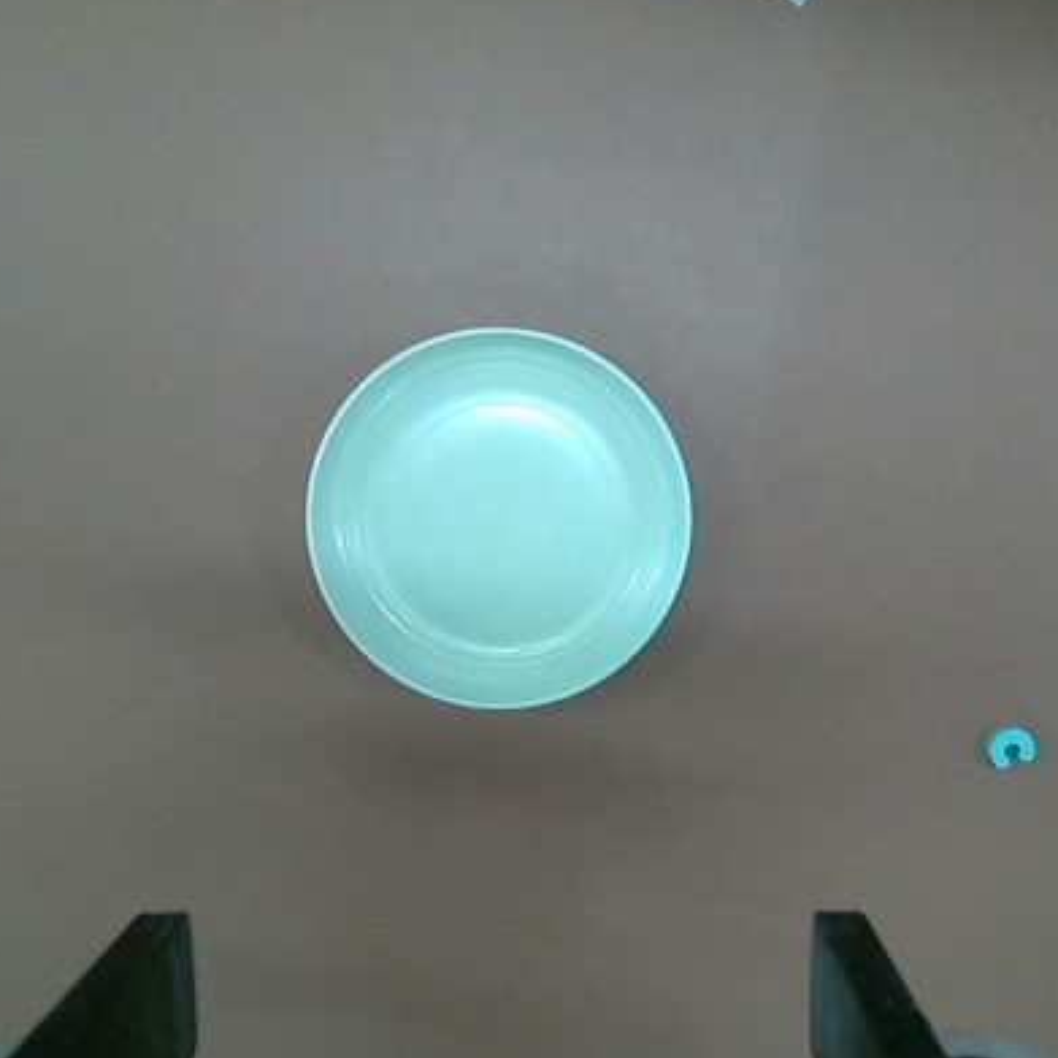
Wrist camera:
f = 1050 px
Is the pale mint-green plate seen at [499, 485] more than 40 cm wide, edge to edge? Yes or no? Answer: no
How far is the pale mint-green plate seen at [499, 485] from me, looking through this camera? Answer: roughly 55.7 cm
